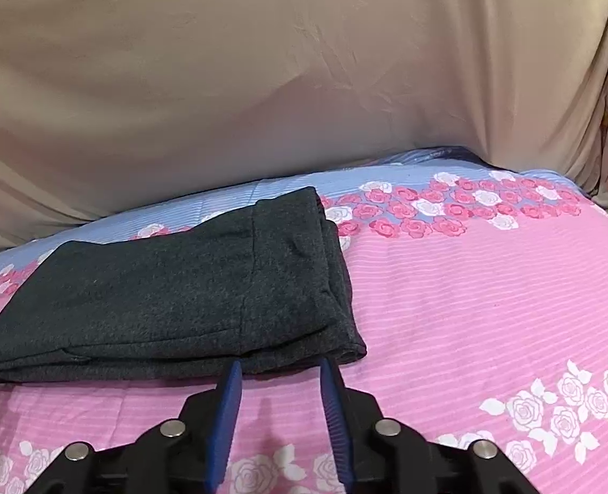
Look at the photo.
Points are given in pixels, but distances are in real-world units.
Let me check the distance from pixel (164, 83) to pixel (352, 84). Roughly is fine. Tell me briefly. -> Approximately 215 mm.
Let me check the distance from pixel (463, 138) to pixel (466, 463). Roughly is fine. Tell me briefly. -> Approximately 451 mm.
Let me check the distance from pixel (87, 294) to pixel (418, 410). Roughly is fine. Tell me briefly. -> Approximately 270 mm.
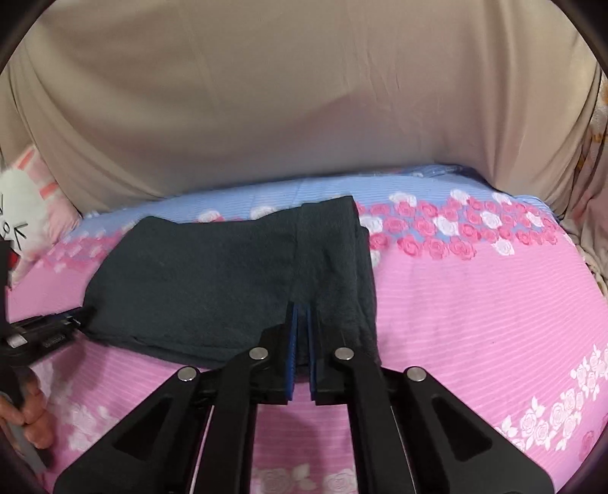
Let me check the distance from pixel (232, 441) to pixel (216, 178). Roughly is fine. Tell me briefly. -> Approximately 380 mm.
Let me check the distance from pixel (139, 278) to pixel (192, 430). Roughly is fine. Tell me briefly. -> Approximately 232 mm.
Let me check the distance from pixel (260, 215) to pixel (411, 80). Roughly is fine. Tell me briefly. -> Approximately 272 mm.
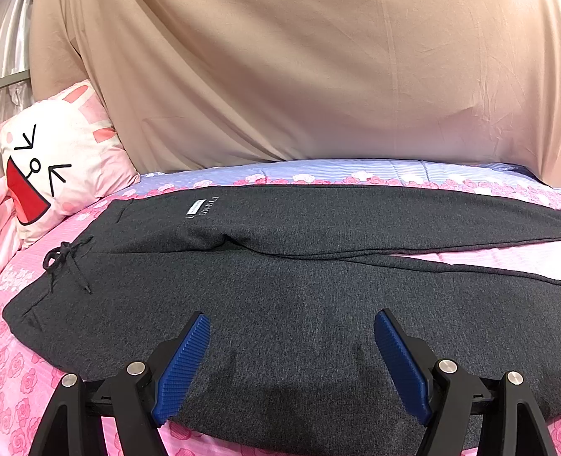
Let me check the distance from pixel (285, 70) to pixel (88, 163). Roughly is fine. Tell me briefly. -> Approximately 485 mm.
Let me check the distance from pixel (404, 421) to pixel (473, 355). Roughly is fine. Tell me briefly. -> Approximately 75 mm.
Let me check the distance from pixel (275, 454) to pixel (159, 303). Roughly is fine. Tell me briefly. -> Approximately 167 mm.
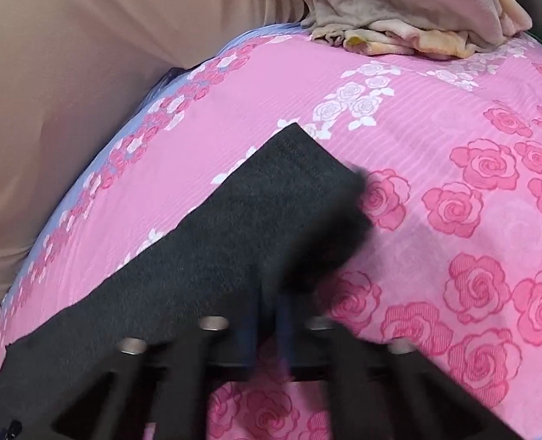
Let me check the distance from pixel (264, 420) to pixel (433, 264). Roughly is fine. Tell me briefly. -> Approximately 105 mm.
Let me check the distance from pixel (275, 4) to pixel (122, 14). Roughly is fine. Tell me briefly. -> Approximately 267 mm.
Let me check the distance from pixel (66, 212) to pixel (80, 218). Roughly is fine. Tell me briefly. -> Approximately 123 mm.
